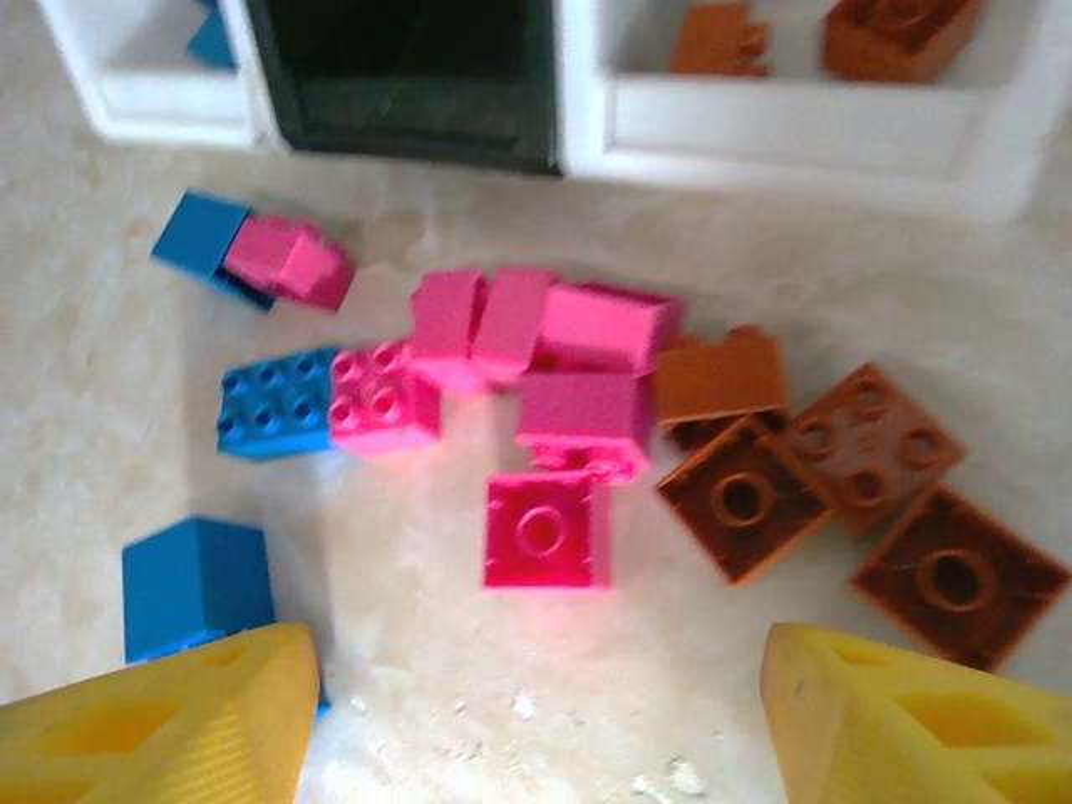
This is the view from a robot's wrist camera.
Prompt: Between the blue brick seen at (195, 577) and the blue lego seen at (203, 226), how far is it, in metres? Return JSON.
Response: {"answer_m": 0.134}

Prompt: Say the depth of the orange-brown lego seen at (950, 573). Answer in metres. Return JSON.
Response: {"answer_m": 0.145}

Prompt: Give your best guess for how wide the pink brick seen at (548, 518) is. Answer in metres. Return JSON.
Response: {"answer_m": 0.033}

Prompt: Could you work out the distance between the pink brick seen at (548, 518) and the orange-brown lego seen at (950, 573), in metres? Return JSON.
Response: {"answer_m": 0.095}

